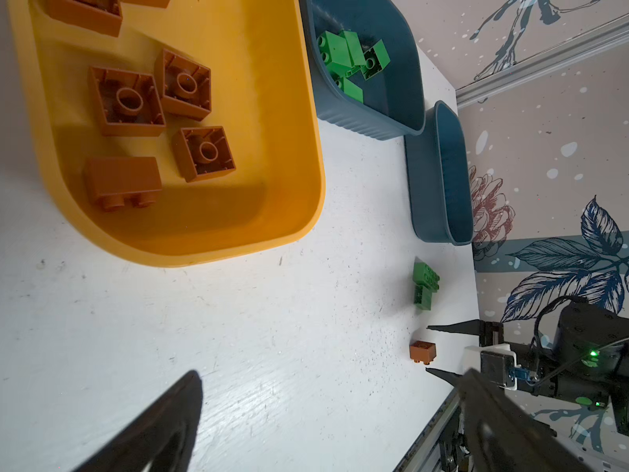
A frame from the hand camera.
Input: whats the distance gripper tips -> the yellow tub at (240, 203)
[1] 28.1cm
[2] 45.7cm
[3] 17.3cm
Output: [3]
